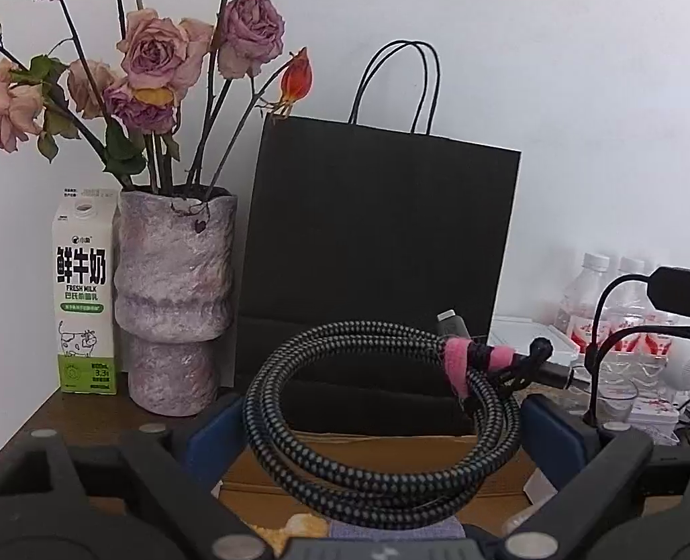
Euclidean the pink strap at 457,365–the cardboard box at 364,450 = 11.1 in
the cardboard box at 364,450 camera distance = 16.3 in
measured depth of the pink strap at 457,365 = 6.2 in
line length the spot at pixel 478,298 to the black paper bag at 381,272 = 3.9 in
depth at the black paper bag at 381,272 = 19.2 in
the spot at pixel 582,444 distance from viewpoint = 4.0 in
